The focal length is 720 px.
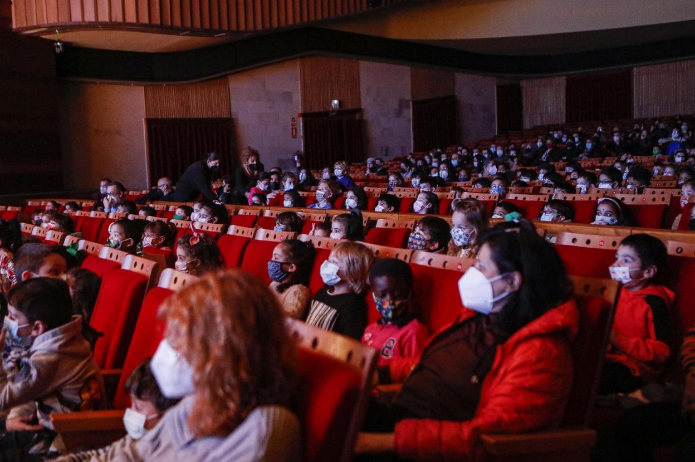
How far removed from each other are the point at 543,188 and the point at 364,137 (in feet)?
40.3

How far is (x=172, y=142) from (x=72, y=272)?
39.4 ft

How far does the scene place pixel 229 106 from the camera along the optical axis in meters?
15.7

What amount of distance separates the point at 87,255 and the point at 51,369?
182 centimetres

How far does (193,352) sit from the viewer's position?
52.6 inches

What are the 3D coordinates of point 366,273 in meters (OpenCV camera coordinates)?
(0.07, 0.16, 2.74)

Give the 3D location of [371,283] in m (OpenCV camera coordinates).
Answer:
(0.08, 0.18, 2.44)

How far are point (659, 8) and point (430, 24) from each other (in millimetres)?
5053

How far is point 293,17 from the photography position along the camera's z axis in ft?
40.6

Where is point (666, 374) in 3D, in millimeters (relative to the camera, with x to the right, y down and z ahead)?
(1079, 485, 2422)

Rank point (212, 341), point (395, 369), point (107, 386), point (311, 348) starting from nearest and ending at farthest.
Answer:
point (212, 341)
point (311, 348)
point (395, 369)
point (107, 386)

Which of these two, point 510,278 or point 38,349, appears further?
point 38,349

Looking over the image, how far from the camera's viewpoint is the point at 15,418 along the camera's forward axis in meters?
2.34

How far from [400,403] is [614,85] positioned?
2214 cm

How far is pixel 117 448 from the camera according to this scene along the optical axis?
6.01 ft

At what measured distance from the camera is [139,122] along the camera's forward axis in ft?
47.0

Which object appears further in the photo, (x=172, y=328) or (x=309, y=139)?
(x=309, y=139)

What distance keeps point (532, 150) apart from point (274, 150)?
5812 mm

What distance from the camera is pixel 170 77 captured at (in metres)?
14.3

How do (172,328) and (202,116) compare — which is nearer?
(172,328)

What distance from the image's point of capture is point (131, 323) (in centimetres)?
276

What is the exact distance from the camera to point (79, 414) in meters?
2.06

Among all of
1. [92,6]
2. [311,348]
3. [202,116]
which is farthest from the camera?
[202,116]
